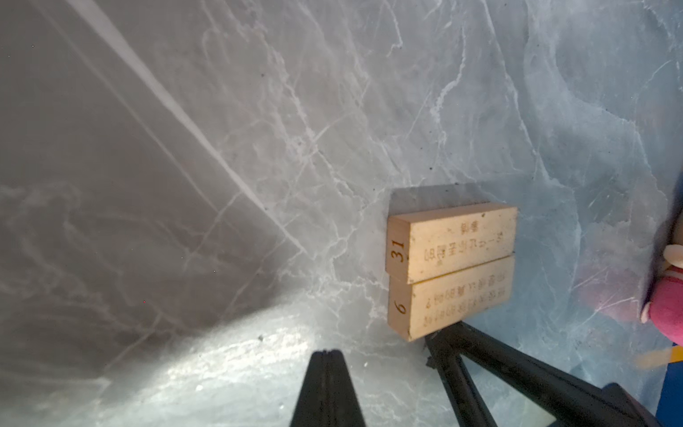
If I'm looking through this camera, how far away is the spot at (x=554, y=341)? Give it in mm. 250
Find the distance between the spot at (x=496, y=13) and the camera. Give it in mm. 145
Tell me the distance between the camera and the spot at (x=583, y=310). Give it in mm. 269
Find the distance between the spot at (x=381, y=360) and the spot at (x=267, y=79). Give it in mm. 127
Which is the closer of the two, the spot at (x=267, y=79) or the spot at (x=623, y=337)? spot at (x=267, y=79)
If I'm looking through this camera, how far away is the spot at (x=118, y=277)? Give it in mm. 84
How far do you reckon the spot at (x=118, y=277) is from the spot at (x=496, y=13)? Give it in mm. 187
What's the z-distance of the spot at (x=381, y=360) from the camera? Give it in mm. 148
